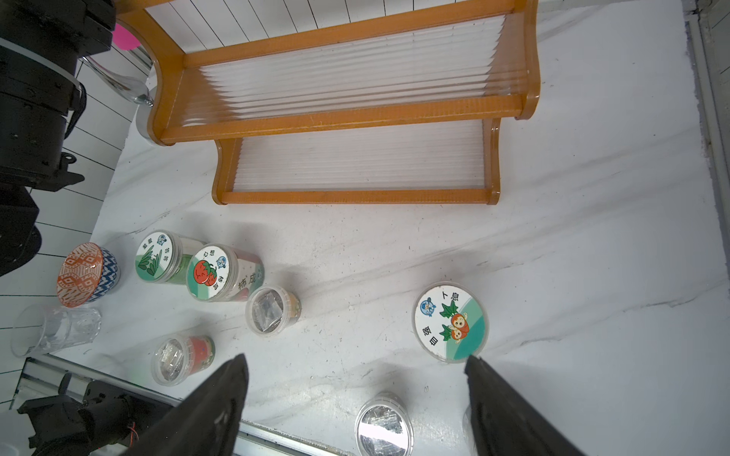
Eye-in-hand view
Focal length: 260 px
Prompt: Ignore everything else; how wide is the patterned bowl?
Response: about 12.6 cm

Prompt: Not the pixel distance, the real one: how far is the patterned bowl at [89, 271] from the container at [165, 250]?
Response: about 22.6 cm

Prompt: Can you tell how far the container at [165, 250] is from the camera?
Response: about 41.7 cm

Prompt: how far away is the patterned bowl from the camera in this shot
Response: about 49.6 cm

